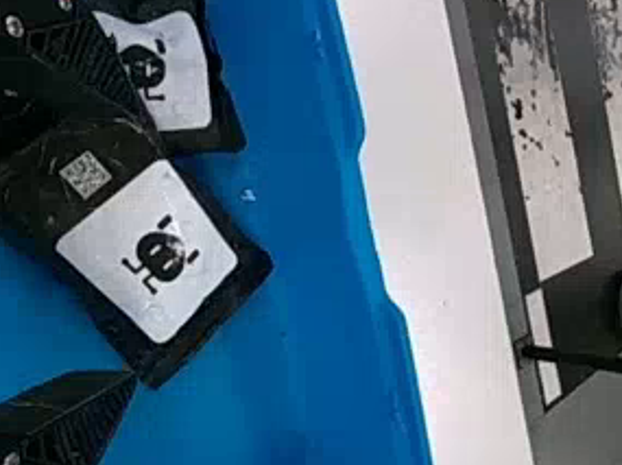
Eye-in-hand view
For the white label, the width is 1.4 cm.
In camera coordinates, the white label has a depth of 18.0 cm.
